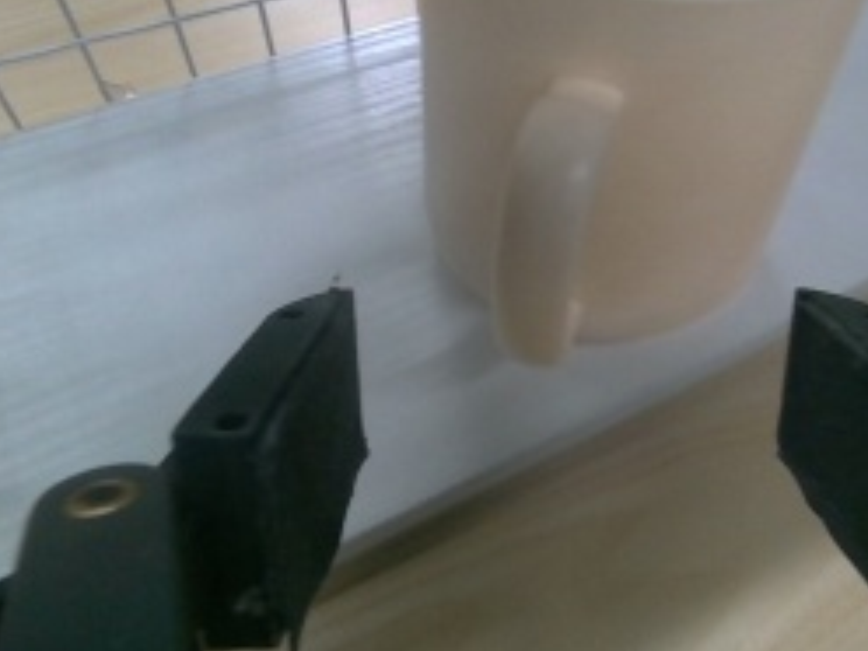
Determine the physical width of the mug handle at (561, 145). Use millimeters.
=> about 13 millimeters
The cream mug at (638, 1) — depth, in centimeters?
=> about 10.8 centimeters
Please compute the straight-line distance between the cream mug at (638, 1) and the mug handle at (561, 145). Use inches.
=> about 0.9 inches
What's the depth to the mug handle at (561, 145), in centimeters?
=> about 11.1 centimeters
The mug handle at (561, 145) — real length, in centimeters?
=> about 4.7 centimeters
